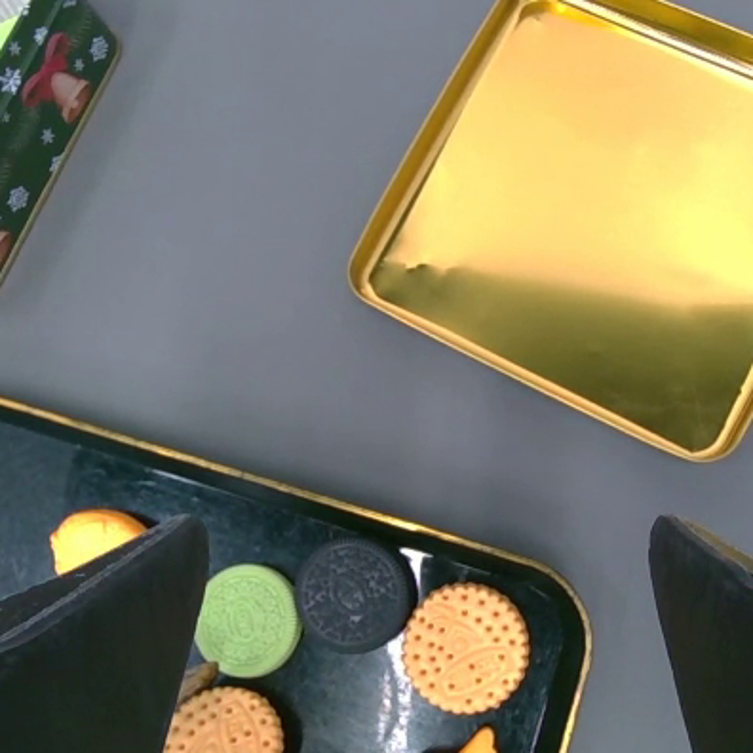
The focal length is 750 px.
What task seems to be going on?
Picking up or sorting cookies
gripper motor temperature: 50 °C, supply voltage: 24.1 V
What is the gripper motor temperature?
50 °C
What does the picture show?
A gripper is over a dark tray of round cookies and other small items on a grey surface, with an empty gold tray and part of a green, snowflake-patterned tin nearby.
How deep is the gold lid seen at (626,234) relative to the fingertips, in the gripper's pointing direction? A rough figure will do. Answer in a sentence.
The forward offset of the gold lid seen at (626,234) from the gripper's fingertips along the tool axis is 183 mm.
Would the gripper have to move left or right to meet the gold lid seen at (626,234)? Answer in a sentence.
To center on the gold lid seen at (626,234), the arm must translate right.
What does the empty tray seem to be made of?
Shiny metal
